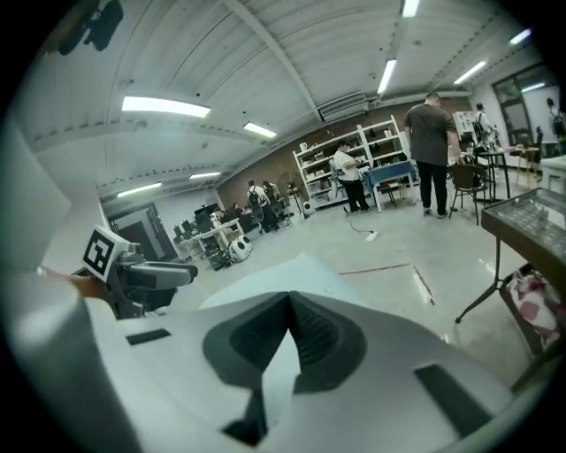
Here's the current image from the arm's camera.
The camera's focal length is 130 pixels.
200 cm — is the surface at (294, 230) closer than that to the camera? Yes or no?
No
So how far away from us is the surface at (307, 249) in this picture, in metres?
2.024 m
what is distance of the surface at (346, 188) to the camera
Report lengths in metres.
2.588 m
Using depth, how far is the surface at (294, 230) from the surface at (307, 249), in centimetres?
120.9 cm
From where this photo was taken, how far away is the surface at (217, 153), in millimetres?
3676 mm
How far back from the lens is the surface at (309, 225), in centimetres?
316.6 cm
